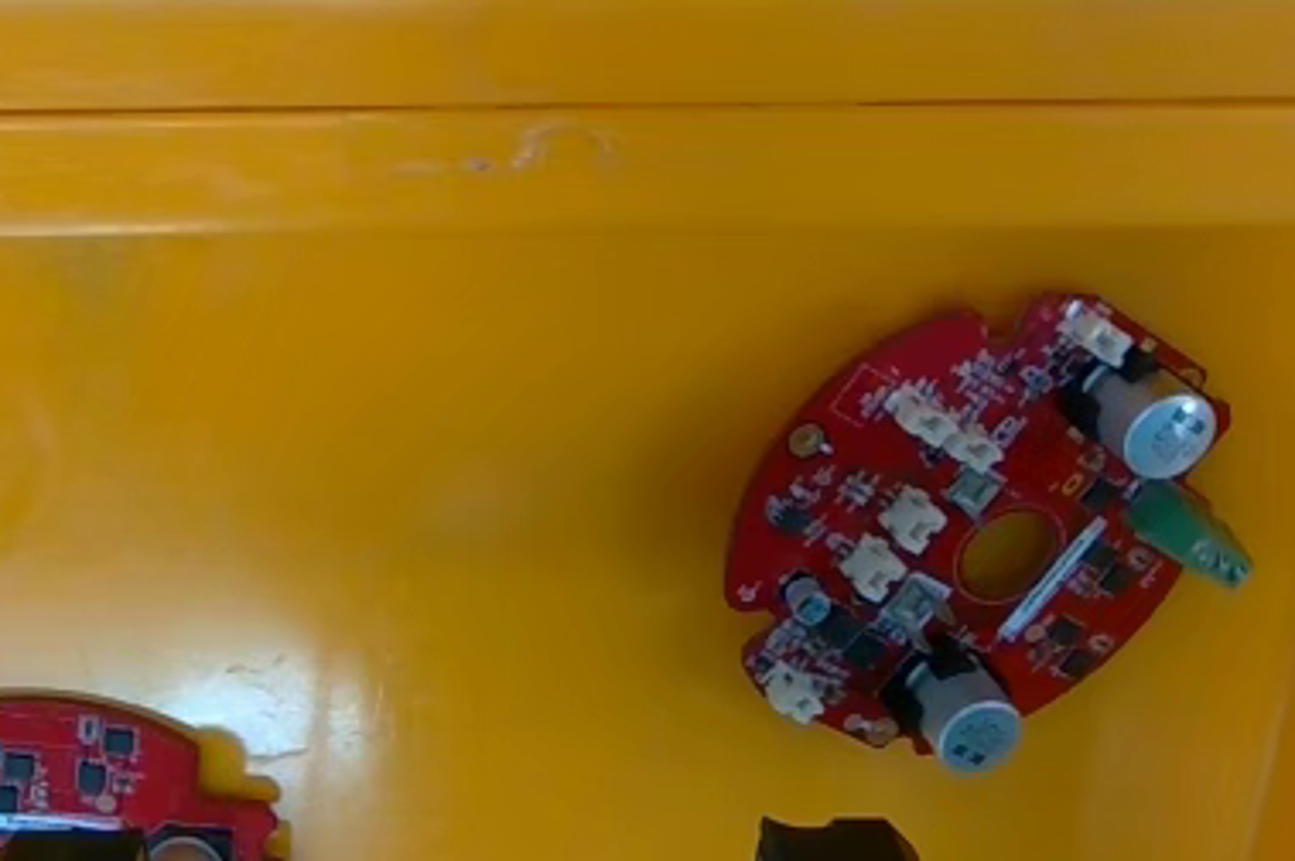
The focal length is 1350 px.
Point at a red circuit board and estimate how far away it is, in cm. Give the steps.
Pixel: (845, 459)
Endpoints: (730, 568), (1131, 482)
Apparent size = √((1131 - 730)² + (568 - 482)²) = 410 px
Real size ≈ 7.4 cm
Depth = focal length · real size / apparent size = 1350 · 7.4 / 410 = 24.4 cm
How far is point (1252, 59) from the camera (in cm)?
15.4
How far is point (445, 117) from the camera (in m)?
0.153
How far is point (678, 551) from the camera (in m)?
0.242
